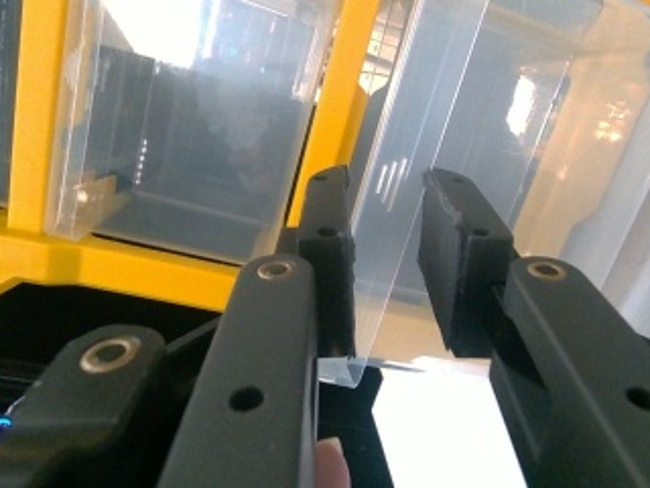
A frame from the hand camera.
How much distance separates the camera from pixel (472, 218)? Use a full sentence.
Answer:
The camera's distance to pixel (472, 218) comes out to 9.1 centimetres.
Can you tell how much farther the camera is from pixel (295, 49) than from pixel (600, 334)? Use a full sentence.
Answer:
How much farther pixel (295, 49) is than pixel (600, 334) from the camera: 9.8 centimetres.
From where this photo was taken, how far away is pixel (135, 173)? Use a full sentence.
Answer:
By my estimate, pixel (135, 173) is 16.9 centimetres from the camera.
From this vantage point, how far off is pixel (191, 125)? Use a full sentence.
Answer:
Pixel (191, 125) is at a depth of 16.6 centimetres.
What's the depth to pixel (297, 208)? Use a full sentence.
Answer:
The range from the camera to pixel (297, 208) is 16.6 centimetres.
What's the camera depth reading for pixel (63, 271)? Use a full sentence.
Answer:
Pixel (63, 271) has a depth from the camera of 16.2 centimetres.
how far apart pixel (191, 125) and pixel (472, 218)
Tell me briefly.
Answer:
Straight-line distance, pixel (191, 125) to pixel (472, 218): 11.6 centimetres.
